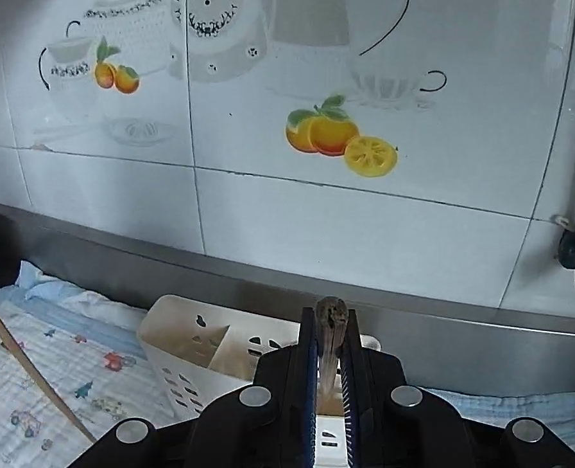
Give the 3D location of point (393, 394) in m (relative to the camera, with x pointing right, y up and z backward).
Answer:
(0.022, -0.035, -0.079)

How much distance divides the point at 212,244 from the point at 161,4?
0.261 meters

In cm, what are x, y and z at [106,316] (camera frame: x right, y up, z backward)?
(-24.5, -11.1, -48.6)

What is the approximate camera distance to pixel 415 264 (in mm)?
370

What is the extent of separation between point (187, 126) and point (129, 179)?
0.112m

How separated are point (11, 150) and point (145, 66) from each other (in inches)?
12.49

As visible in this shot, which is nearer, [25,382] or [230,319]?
[230,319]

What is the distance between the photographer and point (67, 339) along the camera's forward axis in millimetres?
469

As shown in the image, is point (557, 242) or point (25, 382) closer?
point (557, 242)

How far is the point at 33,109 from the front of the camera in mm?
430

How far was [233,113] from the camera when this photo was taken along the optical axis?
349 millimetres

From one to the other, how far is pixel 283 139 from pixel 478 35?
0.189 metres

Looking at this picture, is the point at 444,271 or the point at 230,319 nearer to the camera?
the point at 230,319

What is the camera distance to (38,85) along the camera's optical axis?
16.02 inches

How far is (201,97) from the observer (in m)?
0.351

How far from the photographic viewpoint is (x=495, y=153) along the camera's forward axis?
0.952 ft

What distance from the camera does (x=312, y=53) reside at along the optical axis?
299 mm

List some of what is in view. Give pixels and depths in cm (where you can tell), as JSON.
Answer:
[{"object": "soft printed cloth", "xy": [23, 402], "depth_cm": 37.5}, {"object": "glossy tiled wall", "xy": [389, 202], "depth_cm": 34.6}, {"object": "white slotted holder", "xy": [203, 350]}]
